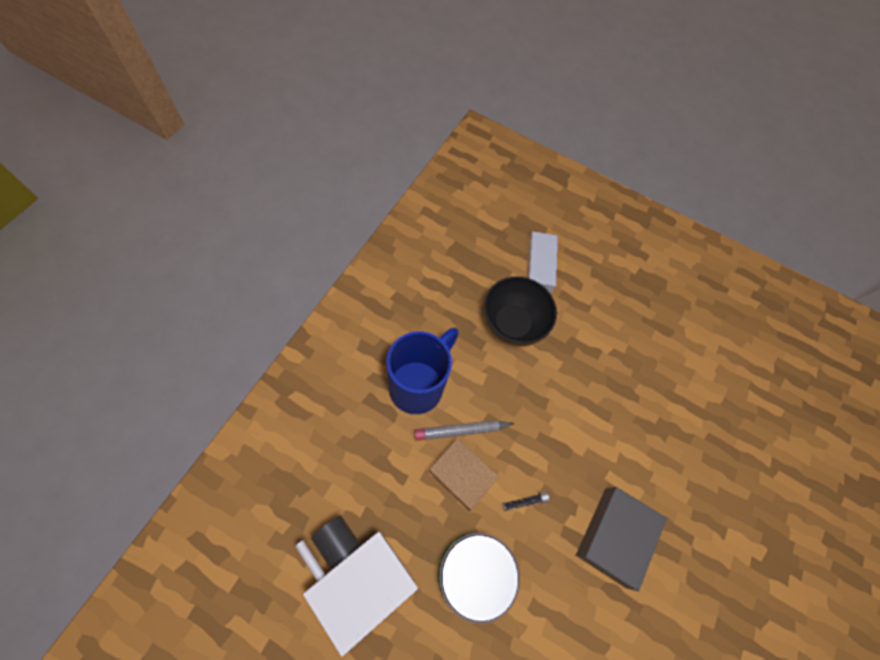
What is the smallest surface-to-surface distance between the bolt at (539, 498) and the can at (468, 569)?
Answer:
0.031 m
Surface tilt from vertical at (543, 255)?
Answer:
90°
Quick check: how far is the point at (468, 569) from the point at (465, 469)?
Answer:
0.104 m
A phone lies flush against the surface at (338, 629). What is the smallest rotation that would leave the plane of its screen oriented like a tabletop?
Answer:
0°
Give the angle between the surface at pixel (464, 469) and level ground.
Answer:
0°
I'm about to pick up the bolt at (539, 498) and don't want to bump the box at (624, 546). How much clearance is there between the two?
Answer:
0.053 m
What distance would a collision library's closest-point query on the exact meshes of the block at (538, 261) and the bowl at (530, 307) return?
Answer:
0.009 m
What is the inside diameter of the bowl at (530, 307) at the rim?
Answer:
0.090 m
